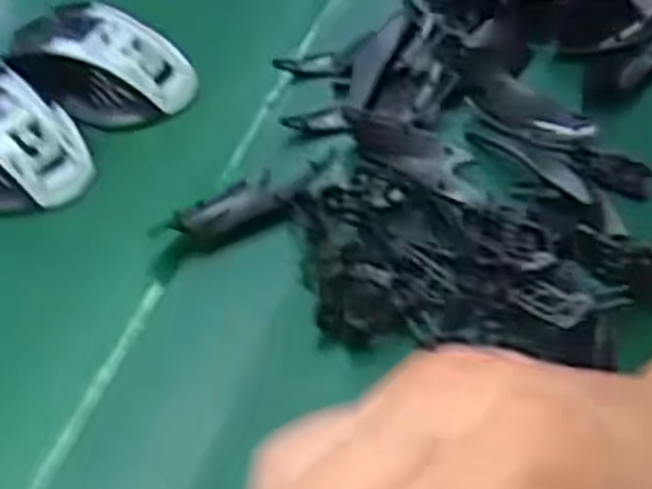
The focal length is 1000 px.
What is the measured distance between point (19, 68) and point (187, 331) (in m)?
0.193

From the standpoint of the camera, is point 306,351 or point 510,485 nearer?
point 510,485

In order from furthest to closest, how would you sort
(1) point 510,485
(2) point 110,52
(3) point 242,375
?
(2) point 110,52 → (3) point 242,375 → (1) point 510,485

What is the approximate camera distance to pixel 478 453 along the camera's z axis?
191 millimetres

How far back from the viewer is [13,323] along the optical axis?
2.482ft

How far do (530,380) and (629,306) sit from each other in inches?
11.24

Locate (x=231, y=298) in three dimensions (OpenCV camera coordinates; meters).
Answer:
(-0.046, 0.026, 0.482)

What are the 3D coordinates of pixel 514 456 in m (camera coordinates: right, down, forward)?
(0.035, 0.040, 0.190)

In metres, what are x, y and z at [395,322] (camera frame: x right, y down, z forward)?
(0.032, 0.036, 0.471)

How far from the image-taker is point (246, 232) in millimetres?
504

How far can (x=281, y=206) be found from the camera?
1.666 ft

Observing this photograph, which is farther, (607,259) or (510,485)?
(607,259)

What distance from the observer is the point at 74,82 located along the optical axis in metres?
0.555

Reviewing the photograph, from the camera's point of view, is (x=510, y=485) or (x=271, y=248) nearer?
(x=510, y=485)

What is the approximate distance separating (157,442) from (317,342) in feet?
0.290

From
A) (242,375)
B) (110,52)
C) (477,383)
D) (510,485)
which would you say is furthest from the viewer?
(110,52)

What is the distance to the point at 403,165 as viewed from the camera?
53.4 centimetres

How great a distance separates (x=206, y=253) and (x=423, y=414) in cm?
29.5

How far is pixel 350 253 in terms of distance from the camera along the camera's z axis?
479 mm

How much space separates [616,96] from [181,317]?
11.42 inches

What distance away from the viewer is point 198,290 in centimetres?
48.3

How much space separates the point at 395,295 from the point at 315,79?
0.545ft

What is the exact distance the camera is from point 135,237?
2.364ft
